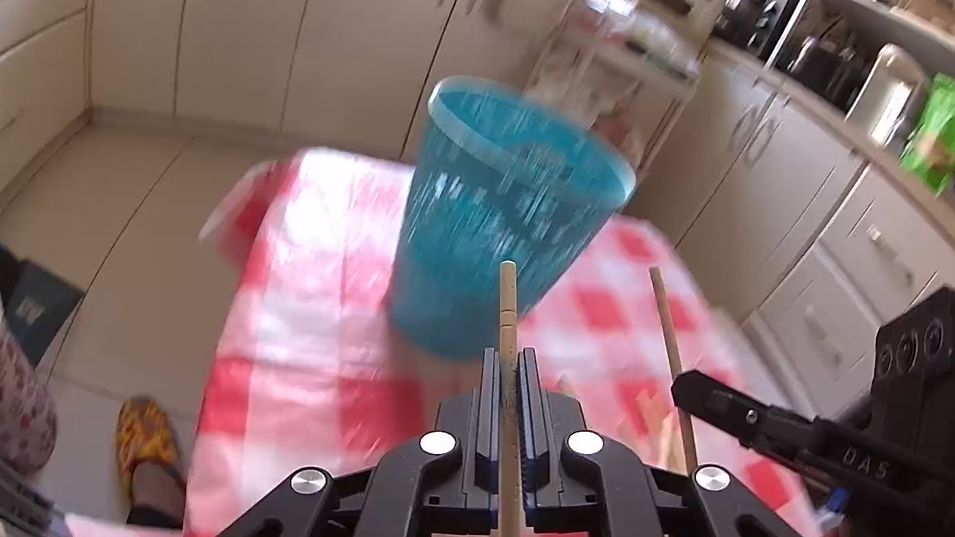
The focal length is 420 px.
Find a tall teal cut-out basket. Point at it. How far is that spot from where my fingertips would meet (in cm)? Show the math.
Where the fingertips would meet: at (500, 364), depth ≈ 13.1 cm
Tall teal cut-out basket: at (510, 181), depth ≈ 19.3 cm
Forward = object depth − fingertip depth = 19.3 − 13.1 = 6.2 cm
Right of the fingertips ≈ 0.4 cm
Down from the fingertips ≈ -7.0 cm
Distance = √(forward² + right² + down²) = √(6.2² + 0.4² + (-7.0)²) = 9.4 cm
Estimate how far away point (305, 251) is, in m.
0.301
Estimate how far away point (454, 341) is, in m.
0.274
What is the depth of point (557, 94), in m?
0.894
